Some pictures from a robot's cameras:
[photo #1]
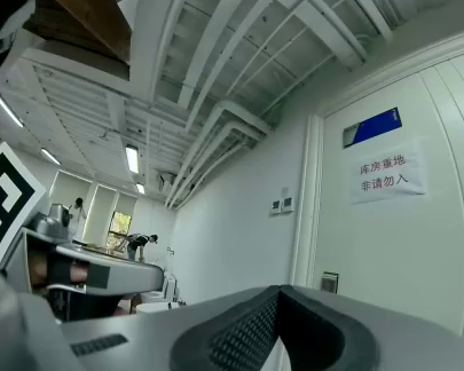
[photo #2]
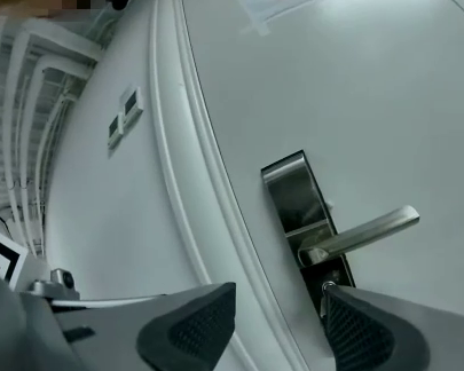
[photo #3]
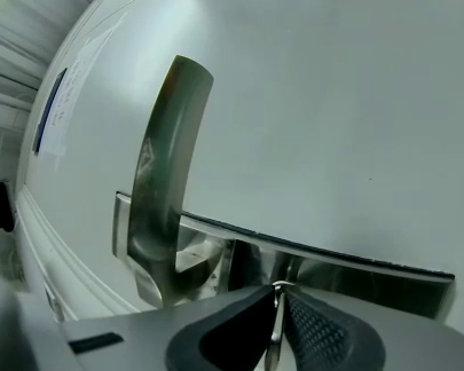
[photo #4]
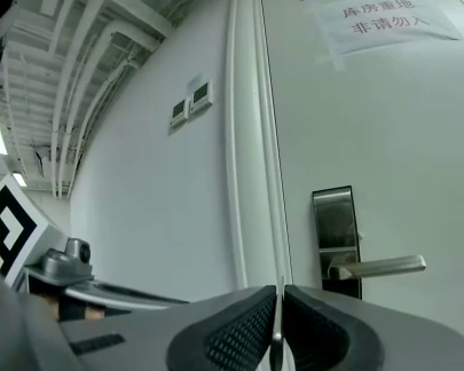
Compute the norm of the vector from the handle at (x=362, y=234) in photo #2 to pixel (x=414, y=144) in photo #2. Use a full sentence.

The vector from the handle at (x=362, y=234) in photo #2 to pixel (x=414, y=144) in photo #2 has a length of 5.9 in.

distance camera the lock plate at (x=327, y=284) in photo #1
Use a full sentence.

The camera depth at the lock plate at (x=327, y=284) in photo #1 is 20.5 in.

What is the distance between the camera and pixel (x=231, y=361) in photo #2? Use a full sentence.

Looking through the camera, pixel (x=231, y=361) in photo #2 is about 10.9 in away.

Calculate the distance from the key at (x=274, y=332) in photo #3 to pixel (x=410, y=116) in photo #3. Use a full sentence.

Going straight from the key at (x=274, y=332) in photo #3 to pixel (x=410, y=116) in photo #3 covers 7.1 in.

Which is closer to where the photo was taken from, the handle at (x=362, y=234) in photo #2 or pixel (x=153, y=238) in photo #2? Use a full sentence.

Between pixel (x=153, y=238) in photo #2 and the handle at (x=362, y=234) in photo #2, the nearer to the camera turns out to be the handle at (x=362, y=234) in photo #2.

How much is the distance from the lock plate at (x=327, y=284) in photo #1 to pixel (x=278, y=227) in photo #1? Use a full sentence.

From the lock plate at (x=327, y=284) in photo #1 to pixel (x=278, y=227) in photo #1 it is 17.9 in.

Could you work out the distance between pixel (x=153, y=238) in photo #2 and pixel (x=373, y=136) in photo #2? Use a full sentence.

The distance from pixel (x=153, y=238) in photo #2 to pixel (x=373, y=136) in photo #2 is 18.3 in.

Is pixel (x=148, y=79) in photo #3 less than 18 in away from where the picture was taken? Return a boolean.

True

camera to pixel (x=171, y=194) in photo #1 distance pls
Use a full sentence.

The distance between the lens and pixel (x=171, y=194) in photo #1 is 161.9 in.

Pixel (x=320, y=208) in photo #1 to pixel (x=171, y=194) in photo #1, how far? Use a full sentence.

Pixel (x=320, y=208) in photo #1 and pixel (x=171, y=194) in photo #1 are 151.6 in apart.

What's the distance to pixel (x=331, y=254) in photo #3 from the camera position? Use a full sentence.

The range from the camera to pixel (x=331, y=254) in photo #3 is 3.8 in.

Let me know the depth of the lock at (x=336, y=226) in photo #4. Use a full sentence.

The lock at (x=336, y=226) in photo #4 is at a depth of 9.4 in.

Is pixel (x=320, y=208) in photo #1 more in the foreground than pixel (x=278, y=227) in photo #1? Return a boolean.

True

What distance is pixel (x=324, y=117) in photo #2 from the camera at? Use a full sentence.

Along the camera's viewing axis, pixel (x=324, y=117) in photo #2 is 8.3 in out.

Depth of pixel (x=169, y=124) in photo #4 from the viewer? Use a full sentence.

Pixel (x=169, y=124) in photo #4 appears at a camera distance of 25.3 in.

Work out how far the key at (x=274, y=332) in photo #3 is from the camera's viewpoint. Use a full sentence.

The distance between the lens and the key at (x=274, y=332) in photo #3 is 3.1 in.

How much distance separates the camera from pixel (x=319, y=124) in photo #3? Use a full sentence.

In camera coordinates, pixel (x=319, y=124) in photo #3 has a depth of 4.4 in.

